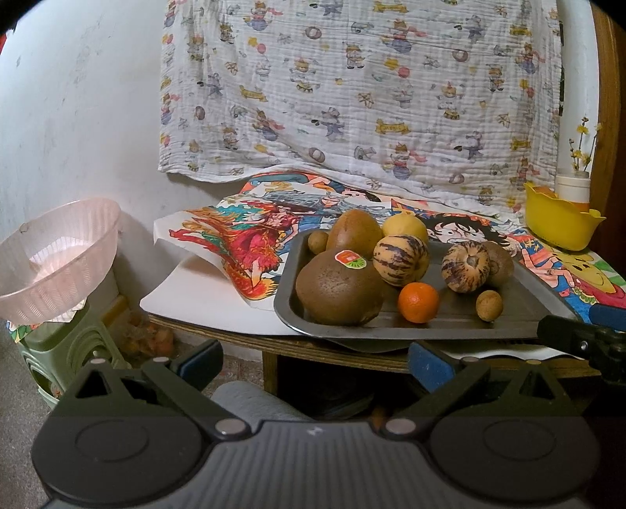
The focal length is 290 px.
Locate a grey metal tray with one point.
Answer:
(450,329)

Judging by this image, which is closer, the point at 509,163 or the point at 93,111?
the point at 509,163

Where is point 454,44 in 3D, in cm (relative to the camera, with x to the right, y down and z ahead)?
(29.4, -47.8, 41.4)

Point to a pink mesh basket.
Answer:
[58, 262]

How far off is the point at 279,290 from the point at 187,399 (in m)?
0.155

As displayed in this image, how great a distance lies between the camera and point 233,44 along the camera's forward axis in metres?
0.497

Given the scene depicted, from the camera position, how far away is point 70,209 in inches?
28.28

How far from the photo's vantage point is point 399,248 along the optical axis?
0.810ft

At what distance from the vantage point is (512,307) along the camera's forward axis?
24.7 cm

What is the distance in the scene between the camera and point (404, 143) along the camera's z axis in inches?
21.35

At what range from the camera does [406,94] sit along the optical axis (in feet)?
1.620

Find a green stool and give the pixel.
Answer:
[50,352]

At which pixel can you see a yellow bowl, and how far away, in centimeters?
[560, 226], 41.0 centimeters

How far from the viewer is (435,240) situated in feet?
1.333

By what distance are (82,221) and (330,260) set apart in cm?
100.2

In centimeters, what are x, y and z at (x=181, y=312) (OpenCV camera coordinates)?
(-10.8, 3.3, 21.6)

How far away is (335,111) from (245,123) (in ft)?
0.687

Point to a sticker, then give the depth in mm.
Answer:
[352, 260], 195 mm

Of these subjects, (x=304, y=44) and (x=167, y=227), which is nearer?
(x=167, y=227)

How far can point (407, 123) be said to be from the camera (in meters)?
0.522

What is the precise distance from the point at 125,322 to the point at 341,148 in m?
0.970

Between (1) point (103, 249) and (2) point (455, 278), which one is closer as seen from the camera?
(2) point (455, 278)
